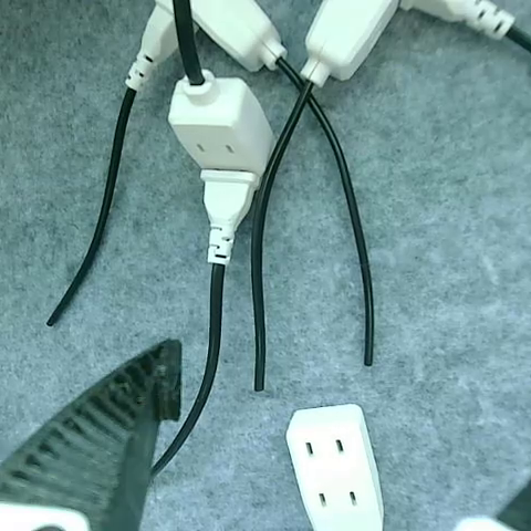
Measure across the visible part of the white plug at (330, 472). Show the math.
Real size: about 3.1 cm
Edges: (298, 481), (374, 461)
Apparent size = sqrt((374 - 298)^2 + (481 - 461)^2) = 79 px
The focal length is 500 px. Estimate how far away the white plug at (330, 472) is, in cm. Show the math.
Depth = focal length * real size / apparent size = 500 * 3.1 / 79 = 19.6 cm
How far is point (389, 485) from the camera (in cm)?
20.7
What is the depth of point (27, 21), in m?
0.257
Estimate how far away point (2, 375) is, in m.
0.280
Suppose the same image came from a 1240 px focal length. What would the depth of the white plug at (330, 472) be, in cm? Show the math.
Depth = focal length * real size / apparent size = 1240 * 3.1 / 79 = 48.7 cm
